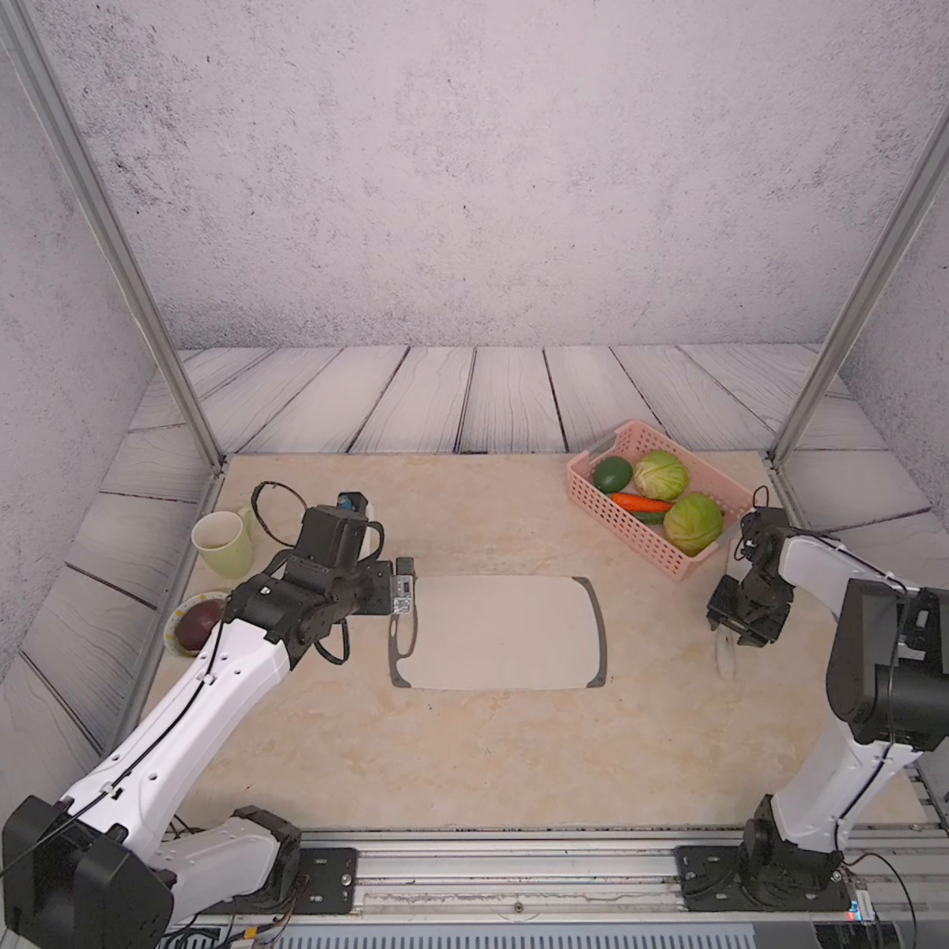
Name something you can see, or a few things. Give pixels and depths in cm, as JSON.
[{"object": "orange carrot", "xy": [635, 504], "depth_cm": 111.6}, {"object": "dark green avocado", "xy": [612, 474], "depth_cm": 115.0}]
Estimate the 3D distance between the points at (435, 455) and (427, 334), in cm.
27.9
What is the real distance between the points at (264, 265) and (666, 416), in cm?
79.5
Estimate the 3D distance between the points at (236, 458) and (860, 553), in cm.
120.6
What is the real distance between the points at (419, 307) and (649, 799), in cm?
83.5
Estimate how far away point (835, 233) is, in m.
0.93
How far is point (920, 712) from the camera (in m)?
0.50
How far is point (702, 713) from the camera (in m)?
0.89
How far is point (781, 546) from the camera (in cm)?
71.5
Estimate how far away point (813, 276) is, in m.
0.98
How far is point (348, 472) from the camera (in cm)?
122.3
